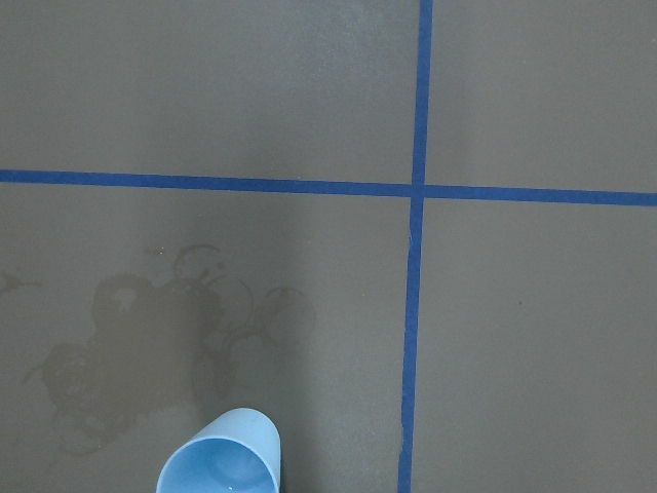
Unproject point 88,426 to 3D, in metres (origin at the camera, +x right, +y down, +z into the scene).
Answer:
(-0.191, 0.145, 0.377)

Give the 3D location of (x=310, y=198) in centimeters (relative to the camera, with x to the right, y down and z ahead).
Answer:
(-1.4, -3.6, 37.0)

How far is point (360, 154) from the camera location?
14.50 inches

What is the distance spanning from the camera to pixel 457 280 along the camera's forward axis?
36.7 centimetres

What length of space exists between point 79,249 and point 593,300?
404 mm

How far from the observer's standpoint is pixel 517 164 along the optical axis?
0.365 metres

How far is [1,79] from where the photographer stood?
376 mm

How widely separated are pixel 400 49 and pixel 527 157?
12.8cm

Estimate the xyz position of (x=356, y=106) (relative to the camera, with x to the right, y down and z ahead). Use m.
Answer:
(0.022, -0.108, 0.368)

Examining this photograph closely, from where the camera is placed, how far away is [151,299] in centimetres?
37.4

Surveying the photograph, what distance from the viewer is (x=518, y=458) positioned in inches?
14.48

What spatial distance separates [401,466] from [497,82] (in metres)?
0.308

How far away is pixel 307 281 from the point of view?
1.216ft

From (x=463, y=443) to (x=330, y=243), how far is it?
0.187 metres

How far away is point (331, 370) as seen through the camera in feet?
1.217

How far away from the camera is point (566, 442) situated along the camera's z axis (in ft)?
1.203

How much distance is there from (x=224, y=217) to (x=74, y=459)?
8.99 inches

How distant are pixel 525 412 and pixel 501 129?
0.220m
